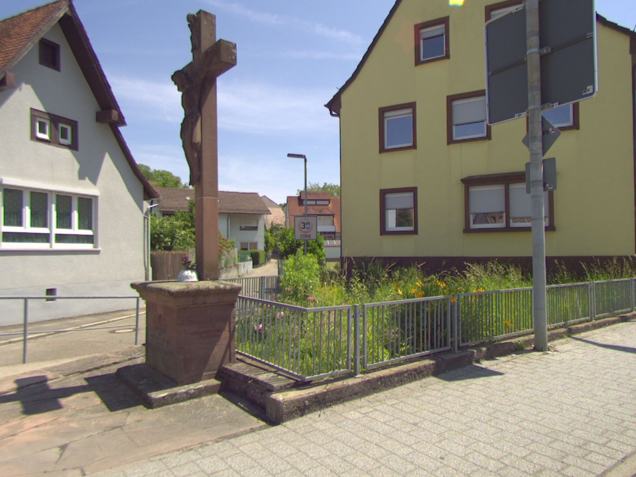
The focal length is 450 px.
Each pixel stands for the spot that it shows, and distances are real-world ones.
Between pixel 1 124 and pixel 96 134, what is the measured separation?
2.99 metres

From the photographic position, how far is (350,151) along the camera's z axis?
16.6 m

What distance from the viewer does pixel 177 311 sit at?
15.3 meters

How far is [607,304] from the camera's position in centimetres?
801

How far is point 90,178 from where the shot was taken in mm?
14464

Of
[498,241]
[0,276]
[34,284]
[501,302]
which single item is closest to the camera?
[501,302]

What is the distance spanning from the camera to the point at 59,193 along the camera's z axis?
1360 centimetres

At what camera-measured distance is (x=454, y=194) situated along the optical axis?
1472 centimetres

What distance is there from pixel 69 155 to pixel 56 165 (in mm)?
591

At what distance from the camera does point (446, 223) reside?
14.8 meters

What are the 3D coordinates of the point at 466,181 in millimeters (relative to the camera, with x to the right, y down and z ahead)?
(4778, -1765, 14326)

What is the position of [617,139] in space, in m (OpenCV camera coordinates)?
(8.37, -2.65, 12.47)

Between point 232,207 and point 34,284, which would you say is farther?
point 232,207

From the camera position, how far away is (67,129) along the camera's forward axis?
1382 cm

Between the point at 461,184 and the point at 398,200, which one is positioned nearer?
the point at 461,184

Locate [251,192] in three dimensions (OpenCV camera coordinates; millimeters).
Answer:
(-9277, -6205, 62393)

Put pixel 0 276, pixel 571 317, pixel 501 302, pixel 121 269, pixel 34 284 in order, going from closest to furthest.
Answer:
pixel 501 302 → pixel 571 317 → pixel 0 276 → pixel 34 284 → pixel 121 269

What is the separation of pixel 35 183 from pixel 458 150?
12885mm

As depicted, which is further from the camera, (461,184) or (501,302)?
(461,184)

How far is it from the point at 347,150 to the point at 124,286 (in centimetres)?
922

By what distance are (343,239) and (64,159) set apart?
31.3ft

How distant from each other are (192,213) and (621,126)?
27.1 m

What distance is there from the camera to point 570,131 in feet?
42.8
